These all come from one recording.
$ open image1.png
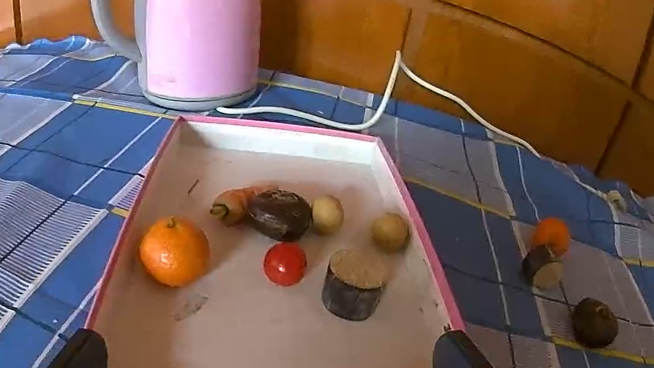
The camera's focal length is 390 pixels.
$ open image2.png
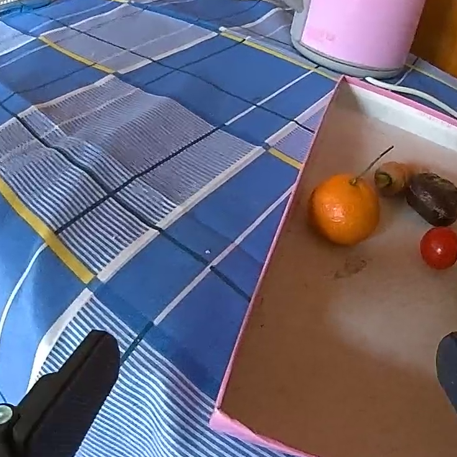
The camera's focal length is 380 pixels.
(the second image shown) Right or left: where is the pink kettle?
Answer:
right
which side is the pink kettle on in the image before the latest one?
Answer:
left
